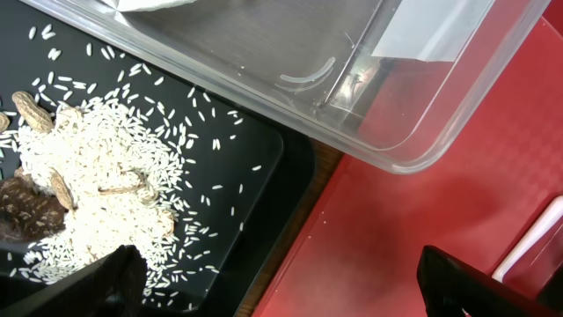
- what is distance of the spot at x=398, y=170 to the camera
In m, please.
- 0.107 meters
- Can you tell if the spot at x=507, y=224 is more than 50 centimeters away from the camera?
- no
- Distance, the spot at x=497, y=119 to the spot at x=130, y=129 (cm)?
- 28.6 centimeters
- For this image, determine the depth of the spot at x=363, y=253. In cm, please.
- 25.2 centimeters
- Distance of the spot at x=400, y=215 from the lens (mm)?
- 249 millimeters
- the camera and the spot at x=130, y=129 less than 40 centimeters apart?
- yes
